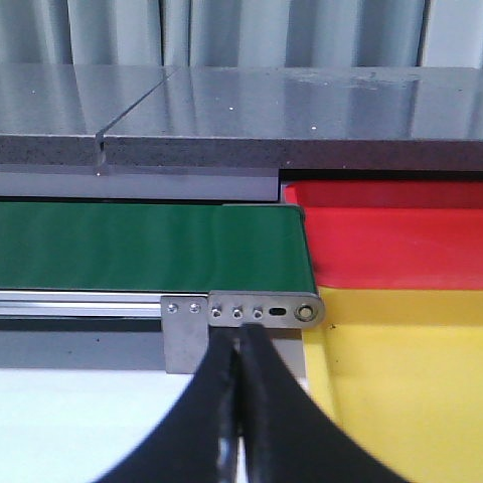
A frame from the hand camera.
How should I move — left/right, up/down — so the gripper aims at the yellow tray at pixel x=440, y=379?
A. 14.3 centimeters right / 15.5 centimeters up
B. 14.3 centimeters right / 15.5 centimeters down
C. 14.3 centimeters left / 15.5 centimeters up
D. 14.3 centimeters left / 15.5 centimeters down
B
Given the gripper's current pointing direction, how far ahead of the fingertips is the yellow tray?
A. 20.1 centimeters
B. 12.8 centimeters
A
